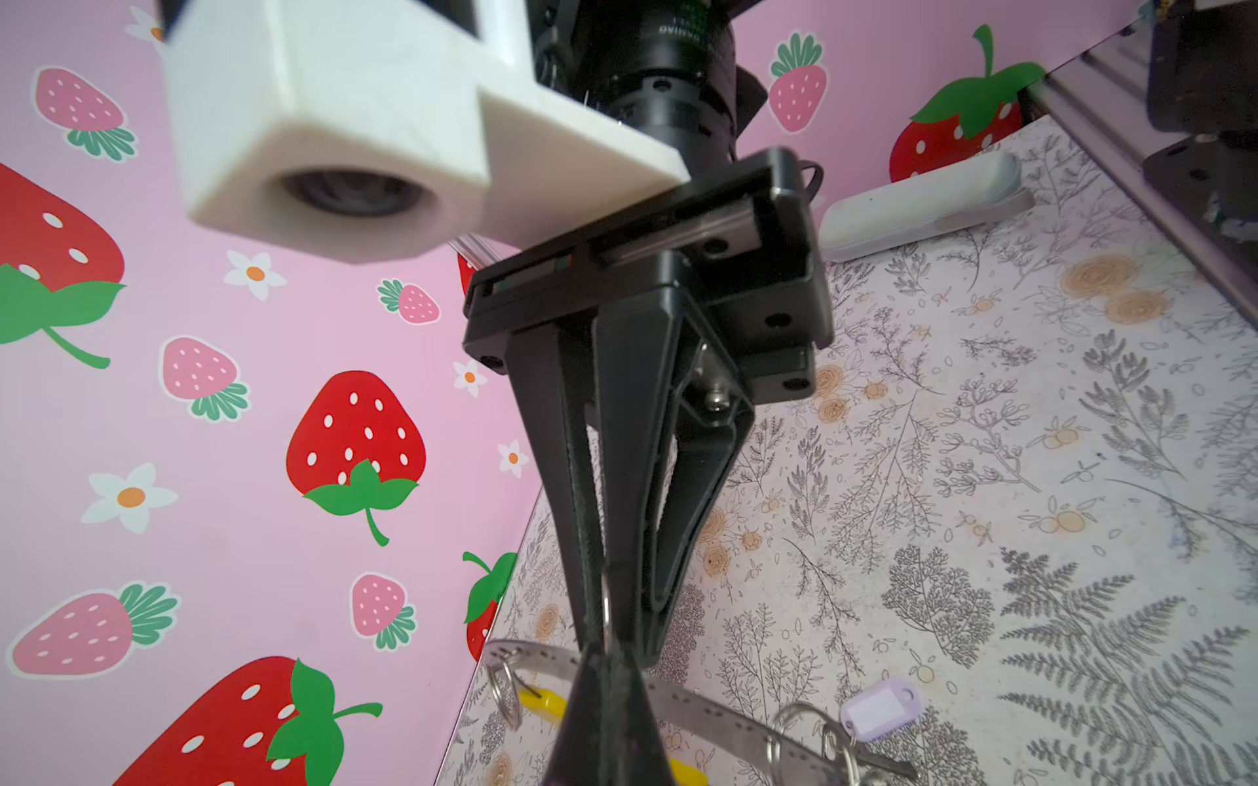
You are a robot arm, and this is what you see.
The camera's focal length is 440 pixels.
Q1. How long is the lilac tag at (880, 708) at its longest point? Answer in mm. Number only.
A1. 50

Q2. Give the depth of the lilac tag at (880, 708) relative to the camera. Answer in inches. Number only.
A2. 10.8

